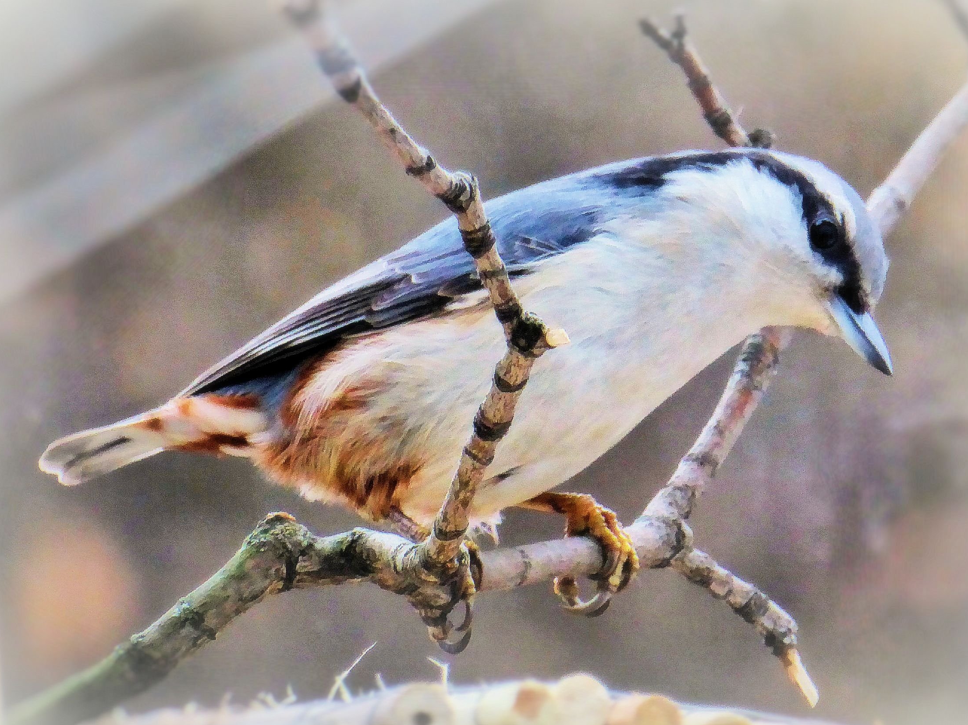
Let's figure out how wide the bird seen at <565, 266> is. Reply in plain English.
That'd be about 58mm.
